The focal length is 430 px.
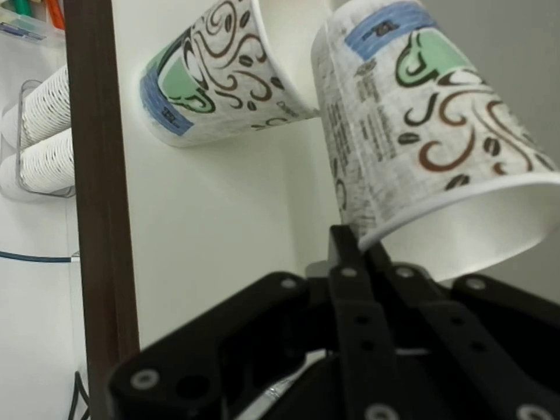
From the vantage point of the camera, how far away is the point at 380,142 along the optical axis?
154 mm

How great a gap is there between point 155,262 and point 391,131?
16.8cm

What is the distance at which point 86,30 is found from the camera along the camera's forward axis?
0.945 feet

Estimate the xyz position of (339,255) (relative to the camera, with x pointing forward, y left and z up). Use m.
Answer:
(0.143, -0.020, -0.015)

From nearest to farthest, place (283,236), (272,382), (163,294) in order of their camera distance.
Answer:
(272,382)
(163,294)
(283,236)

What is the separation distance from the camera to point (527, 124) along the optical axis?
410mm

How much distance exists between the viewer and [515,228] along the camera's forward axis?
0.176 metres

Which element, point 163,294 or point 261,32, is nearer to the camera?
point 261,32

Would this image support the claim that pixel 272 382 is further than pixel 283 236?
No

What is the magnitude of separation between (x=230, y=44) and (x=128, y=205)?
0.110 metres

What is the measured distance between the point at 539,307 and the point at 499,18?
0.405 meters

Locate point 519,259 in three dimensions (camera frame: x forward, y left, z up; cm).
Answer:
(41.1, -22.7, -4.8)

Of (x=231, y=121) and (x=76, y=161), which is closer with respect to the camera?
(x=231, y=121)

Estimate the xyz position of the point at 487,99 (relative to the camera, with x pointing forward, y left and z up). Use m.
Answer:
(0.150, -0.072, 0.038)

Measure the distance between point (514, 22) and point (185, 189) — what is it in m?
0.355

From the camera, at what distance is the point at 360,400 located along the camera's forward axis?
72 millimetres

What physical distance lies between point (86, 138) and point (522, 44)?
396 millimetres

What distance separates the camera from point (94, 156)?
0.274 metres

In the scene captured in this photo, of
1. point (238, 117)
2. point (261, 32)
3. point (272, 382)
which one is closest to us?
point (272, 382)

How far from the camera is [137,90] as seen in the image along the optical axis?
0.271 m

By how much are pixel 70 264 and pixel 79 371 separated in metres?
0.217

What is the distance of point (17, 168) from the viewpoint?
2.529ft

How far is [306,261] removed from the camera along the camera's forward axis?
0.389m
